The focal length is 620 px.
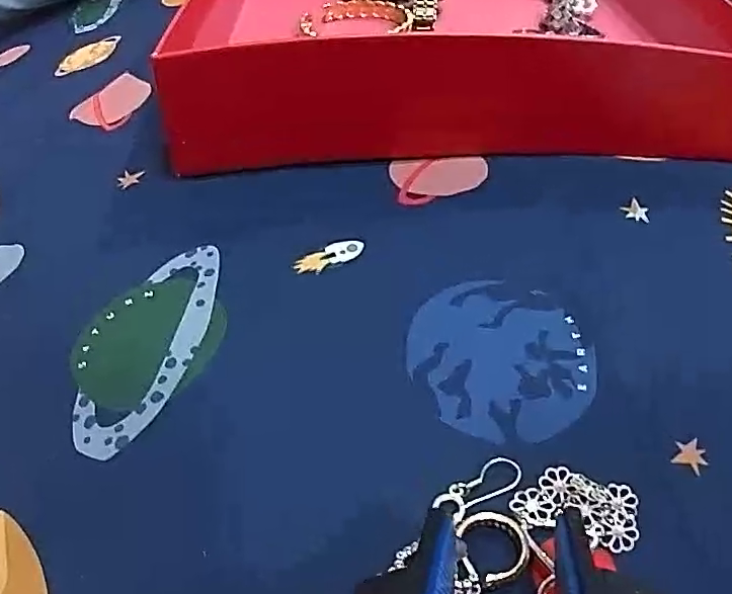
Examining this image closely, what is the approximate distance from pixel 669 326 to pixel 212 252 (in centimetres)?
14.3

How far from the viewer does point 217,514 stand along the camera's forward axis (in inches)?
5.39

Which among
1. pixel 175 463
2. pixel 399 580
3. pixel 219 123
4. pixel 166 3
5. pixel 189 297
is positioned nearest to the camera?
pixel 399 580

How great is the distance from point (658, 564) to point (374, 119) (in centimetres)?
16.4

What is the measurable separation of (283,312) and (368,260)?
3.1 centimetres

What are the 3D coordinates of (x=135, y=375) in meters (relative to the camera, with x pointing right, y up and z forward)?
(-0.065, -0.020, 0.165)

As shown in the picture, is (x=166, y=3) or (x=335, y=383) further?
(x=166, y=3)

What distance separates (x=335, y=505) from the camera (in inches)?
5.41

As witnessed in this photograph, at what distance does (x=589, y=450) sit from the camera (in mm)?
143

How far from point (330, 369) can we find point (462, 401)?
35 mm

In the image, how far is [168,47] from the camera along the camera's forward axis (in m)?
0.200

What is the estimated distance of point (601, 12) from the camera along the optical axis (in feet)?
1.098

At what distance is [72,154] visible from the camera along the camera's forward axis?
24.3cm

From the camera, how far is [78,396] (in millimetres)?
161

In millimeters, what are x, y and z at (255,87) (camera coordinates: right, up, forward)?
(-38, 69, 196)

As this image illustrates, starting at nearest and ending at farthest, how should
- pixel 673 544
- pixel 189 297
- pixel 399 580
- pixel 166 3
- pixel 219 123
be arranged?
pixel 399 580 < pixel 673 544 < pixel 189 297 < pixel 219 123 < pixel 166 3

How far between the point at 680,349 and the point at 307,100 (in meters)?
0.142

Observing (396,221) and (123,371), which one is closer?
(123,371)

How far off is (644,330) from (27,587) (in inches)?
7.15

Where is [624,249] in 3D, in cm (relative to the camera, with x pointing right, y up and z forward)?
(8.3, 1.7, 19.0)

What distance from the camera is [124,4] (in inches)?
14.72

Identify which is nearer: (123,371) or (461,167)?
(123,371)

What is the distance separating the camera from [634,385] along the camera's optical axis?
0.155m
